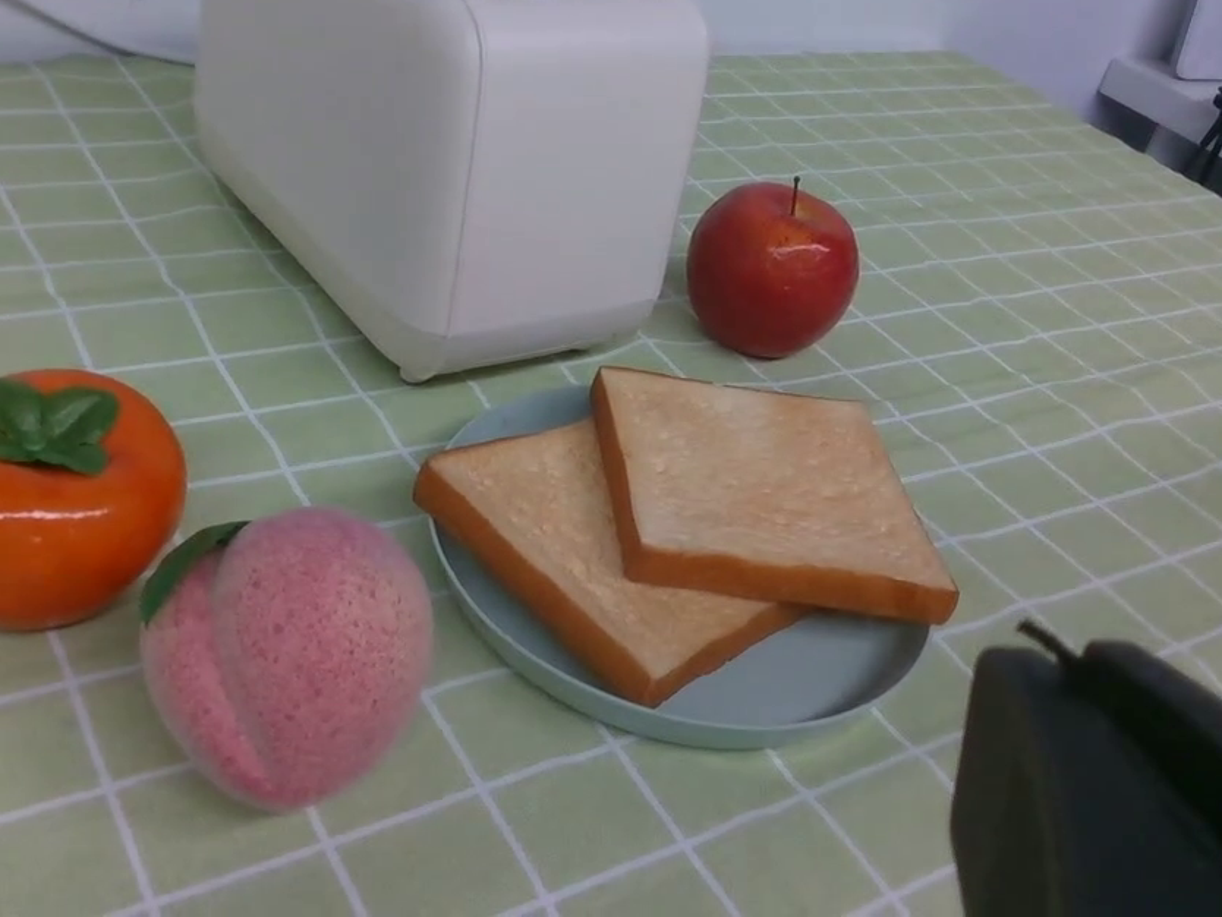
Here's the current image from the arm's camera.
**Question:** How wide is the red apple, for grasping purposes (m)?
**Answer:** 0.080

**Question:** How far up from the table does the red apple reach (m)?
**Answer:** 0.071

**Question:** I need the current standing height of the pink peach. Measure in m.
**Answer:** 0.073

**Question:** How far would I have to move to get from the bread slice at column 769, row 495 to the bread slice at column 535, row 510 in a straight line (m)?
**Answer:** 0.088

